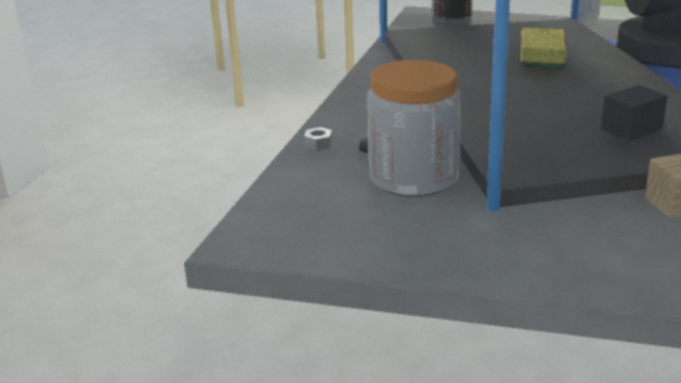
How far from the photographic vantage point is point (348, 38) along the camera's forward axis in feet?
8.768

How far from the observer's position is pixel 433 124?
694 mm

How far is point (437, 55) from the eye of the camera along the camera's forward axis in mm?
1032

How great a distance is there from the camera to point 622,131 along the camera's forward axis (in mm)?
781

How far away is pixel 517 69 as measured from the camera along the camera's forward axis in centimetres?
97.5

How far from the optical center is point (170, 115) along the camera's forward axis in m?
2.636

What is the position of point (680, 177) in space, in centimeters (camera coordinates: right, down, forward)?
(29.2, -1.1, 65.9)

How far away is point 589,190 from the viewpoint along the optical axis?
0.715 metres

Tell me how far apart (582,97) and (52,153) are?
1.877 meters

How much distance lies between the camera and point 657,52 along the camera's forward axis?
100.2 cm

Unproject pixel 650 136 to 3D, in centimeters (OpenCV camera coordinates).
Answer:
(31.8, -5.5, 78.6)

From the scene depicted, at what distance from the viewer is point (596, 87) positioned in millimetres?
912

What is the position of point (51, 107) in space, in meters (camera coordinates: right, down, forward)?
(-0.925, -0.278, 2.734)
